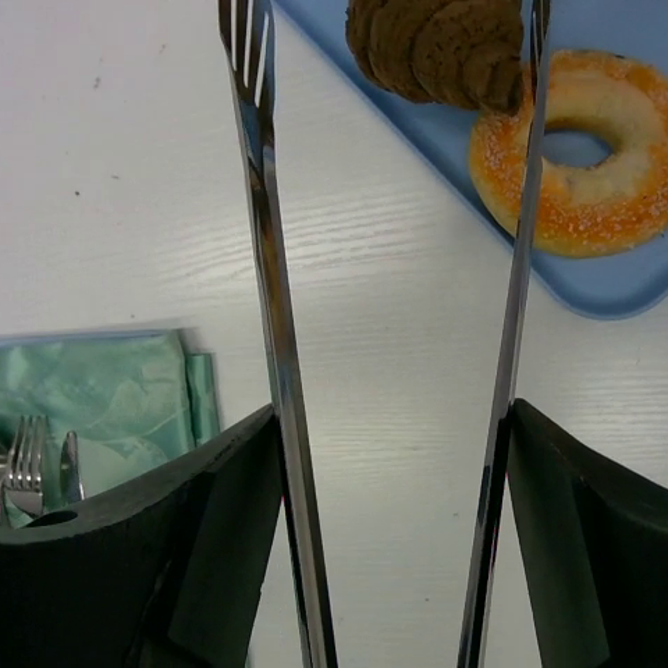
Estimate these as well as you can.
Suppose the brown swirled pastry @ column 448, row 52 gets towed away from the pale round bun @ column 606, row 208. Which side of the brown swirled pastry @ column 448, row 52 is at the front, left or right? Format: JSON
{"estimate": "left"}
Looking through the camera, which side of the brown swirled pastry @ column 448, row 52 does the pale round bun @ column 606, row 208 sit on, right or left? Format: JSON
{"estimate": "right"}
